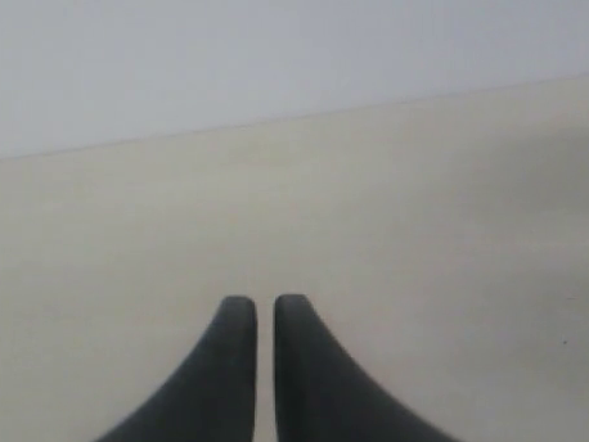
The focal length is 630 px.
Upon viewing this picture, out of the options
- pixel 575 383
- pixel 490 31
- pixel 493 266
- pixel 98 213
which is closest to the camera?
pixel 575 383

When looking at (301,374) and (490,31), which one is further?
(490,31)

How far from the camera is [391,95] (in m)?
0.692

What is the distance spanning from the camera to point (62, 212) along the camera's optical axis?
1.924ft

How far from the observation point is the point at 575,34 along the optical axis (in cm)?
65.9

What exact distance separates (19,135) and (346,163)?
0.376 metres

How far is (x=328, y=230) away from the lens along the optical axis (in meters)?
0.496

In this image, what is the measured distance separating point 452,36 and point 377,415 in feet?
2.089

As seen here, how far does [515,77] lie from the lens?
68.7 cm

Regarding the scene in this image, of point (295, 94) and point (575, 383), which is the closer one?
point (575, 383)

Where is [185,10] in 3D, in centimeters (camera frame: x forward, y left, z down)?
(62.8, 11.0, -21.2)

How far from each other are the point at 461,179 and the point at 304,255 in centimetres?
15.9

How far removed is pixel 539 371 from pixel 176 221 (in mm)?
312

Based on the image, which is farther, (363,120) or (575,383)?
(363,120)

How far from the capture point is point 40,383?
400 mm

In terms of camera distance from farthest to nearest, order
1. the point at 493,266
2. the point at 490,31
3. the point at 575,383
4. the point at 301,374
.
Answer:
the point at 490,31 > the point at 493,266 > the point at 575,383 > the point at 301,374

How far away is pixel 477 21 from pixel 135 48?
351 millimetres

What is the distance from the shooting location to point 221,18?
63.5 cm

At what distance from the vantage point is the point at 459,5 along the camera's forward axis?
63.7 centimetres

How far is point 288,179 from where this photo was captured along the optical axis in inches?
22.76

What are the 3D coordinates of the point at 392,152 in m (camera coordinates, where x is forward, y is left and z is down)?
(0.597, -0.092, -0.065)

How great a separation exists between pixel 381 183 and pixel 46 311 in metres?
0.289

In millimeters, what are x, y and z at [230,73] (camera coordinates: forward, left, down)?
(668, 68, -158)
